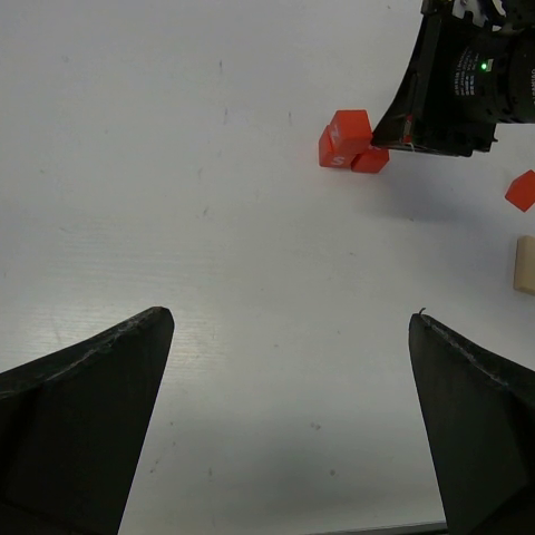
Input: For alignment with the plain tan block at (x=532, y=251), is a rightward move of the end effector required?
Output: yes
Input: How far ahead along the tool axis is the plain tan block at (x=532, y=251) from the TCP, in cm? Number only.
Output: 22.9
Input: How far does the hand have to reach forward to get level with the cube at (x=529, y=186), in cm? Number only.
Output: 29.2
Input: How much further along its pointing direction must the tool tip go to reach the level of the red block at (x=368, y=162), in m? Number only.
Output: 0.270
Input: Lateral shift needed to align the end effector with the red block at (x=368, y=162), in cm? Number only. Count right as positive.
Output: +6.5
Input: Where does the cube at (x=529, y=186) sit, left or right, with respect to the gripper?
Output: right
